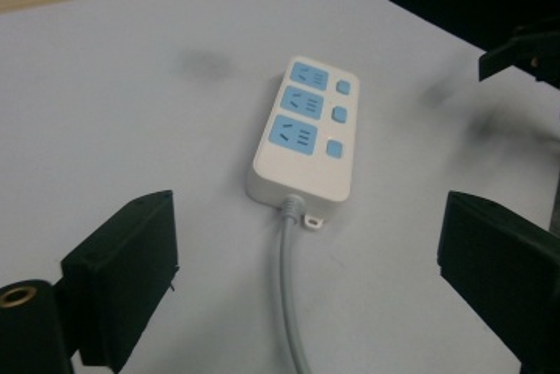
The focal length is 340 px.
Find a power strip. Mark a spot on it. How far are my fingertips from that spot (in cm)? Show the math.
Where the fingertips would meet: at (307, 206), depth ≈ 11.2 cm
Power strip: at (302, 159), depth ≈ 24.0 cm
Forward = object depth - fingertip depth = 24.0 - 11.2 = 12.8 cm
Right of the fingertips ≈ 0.9 cm
Down from the fingertips ≈ -2.6 cm
Total distance = sqrt(forward^2 + right^2 + down^2) = sqrt(12.8^2 + 0.9^2 + (-2.6)^2) = 13.1 cm
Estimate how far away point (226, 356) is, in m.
0.179
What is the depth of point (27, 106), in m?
0.251
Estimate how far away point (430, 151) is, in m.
0.329
